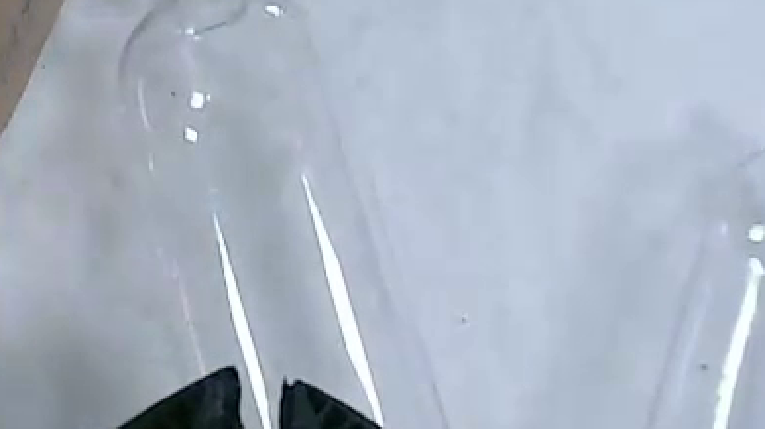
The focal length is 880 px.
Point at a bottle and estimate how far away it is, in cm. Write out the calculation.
Location: (278, 268)
Edge pixels: (162, 248), (354, 189)
Span in pixels = sqrt((354 - 162)**2 + (248 - 189)**2) = 201 px
Real span ~ 4.5 cm
Depth = focal length * real span / span in pixels = 880 * 4.5 / 201 = 19.7 cm
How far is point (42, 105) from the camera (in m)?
0.188
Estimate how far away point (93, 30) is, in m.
0.196
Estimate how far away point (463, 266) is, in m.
0.201
